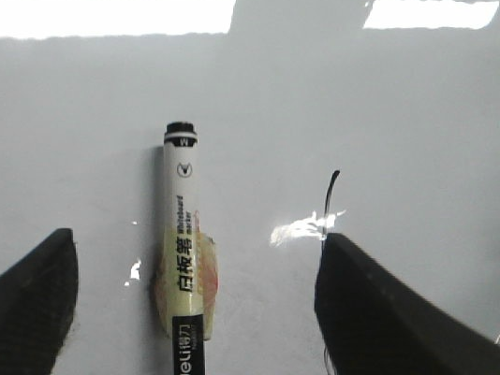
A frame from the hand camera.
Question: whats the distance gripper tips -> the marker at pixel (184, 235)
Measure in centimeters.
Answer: Distance is 7.1 centimetres.

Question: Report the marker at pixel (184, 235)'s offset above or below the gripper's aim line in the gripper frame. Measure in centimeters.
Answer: It's 3.3 centimetres down in the gripper's frame.

